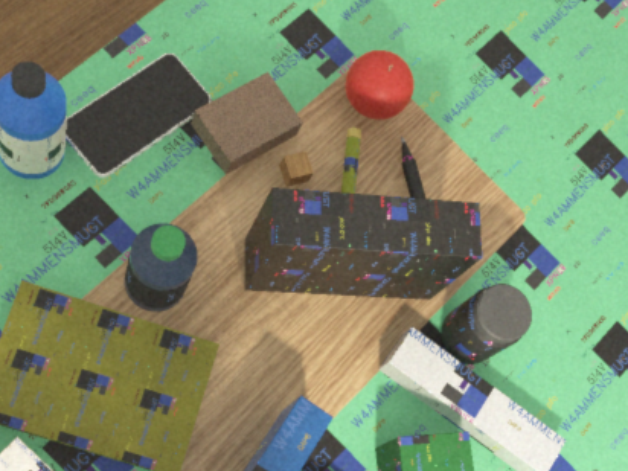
[INFO] distance from camera to point 401,403: 43.9 inches
[INFO] range point 561,142 to the marker at 351,160: 10.5 inches
[INFO] the marker at 351,160 distance from viewpoint: 46.3 inches
[INFO] depth reading for the bottle at 160,267: 38.9 inches
